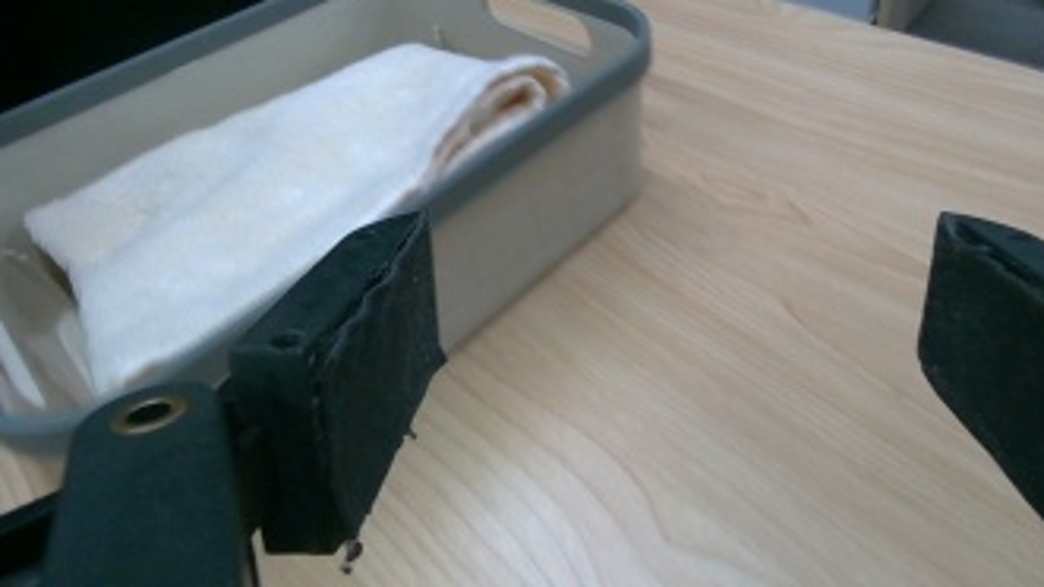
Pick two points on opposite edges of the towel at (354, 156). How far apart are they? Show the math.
Actual span ~ 19.8 cm
Edges: (78, 299), (544, 59)
Span in pixels = sqrt((544 - 78)**2 + (299 - 59)**2) = 524 px
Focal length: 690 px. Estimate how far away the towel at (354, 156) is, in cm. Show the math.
Depth = focal length * actual span / span in pixels = 690 * 19.8 / 524 = 26.1 cm
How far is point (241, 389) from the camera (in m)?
0.064
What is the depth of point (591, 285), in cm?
30.5
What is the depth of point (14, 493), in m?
0.247
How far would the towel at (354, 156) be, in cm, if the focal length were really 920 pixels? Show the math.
Depth = focal length * actual span / span in pixels = 920 * 19.8 / 524 = 34.8 cm
